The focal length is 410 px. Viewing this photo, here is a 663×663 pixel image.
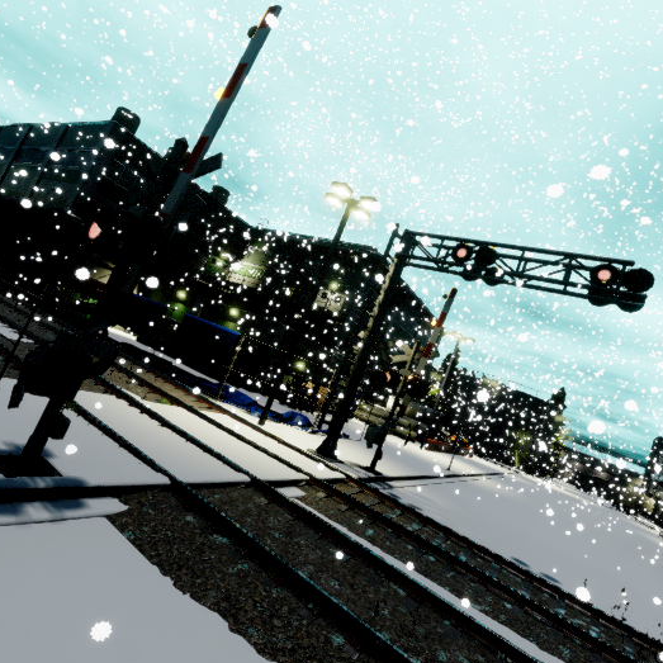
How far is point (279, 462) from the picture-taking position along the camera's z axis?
11259 mm

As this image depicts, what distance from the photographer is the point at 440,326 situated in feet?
49.7

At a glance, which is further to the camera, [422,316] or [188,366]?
[422,316]

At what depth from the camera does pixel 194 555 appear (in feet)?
17.9

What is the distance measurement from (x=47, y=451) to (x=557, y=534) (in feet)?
68.0

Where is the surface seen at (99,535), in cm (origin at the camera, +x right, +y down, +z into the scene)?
(-291, 257, 530)

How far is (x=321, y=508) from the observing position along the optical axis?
9460mm

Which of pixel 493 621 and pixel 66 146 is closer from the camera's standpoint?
pixel 493 621

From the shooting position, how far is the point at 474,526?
13758mm

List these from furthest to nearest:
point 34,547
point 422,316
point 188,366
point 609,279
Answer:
point 422,316
point 188,366
point 609,279
point 34,547

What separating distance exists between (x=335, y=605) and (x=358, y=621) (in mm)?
336

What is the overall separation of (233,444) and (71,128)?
124ft

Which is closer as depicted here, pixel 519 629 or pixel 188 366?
pixel 519 629

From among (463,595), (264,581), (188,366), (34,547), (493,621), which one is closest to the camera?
(34,547)

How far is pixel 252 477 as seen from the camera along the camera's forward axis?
874 cm

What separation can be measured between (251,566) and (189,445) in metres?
4.58

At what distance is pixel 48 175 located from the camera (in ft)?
116

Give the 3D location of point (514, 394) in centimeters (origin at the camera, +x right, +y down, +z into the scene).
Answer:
(3046, 1055, 6626)

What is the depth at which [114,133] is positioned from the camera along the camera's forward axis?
32.0 m

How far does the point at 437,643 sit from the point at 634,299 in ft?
36.6

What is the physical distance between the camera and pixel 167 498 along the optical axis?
6.69 meters

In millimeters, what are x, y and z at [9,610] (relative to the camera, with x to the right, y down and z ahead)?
(-2785, 2421, 3702)

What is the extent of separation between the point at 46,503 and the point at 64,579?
148 cm
